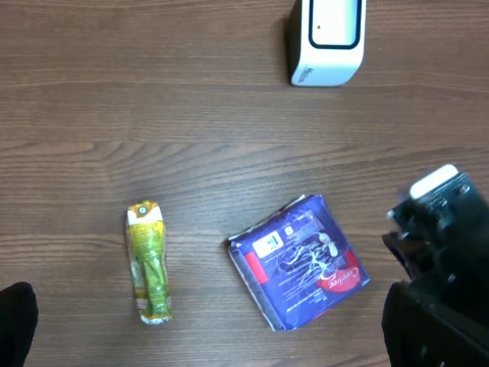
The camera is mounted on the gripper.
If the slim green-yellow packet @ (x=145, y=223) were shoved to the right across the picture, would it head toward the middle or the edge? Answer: the middle
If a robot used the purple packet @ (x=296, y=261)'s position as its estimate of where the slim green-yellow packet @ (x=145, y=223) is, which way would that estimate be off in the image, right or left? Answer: right
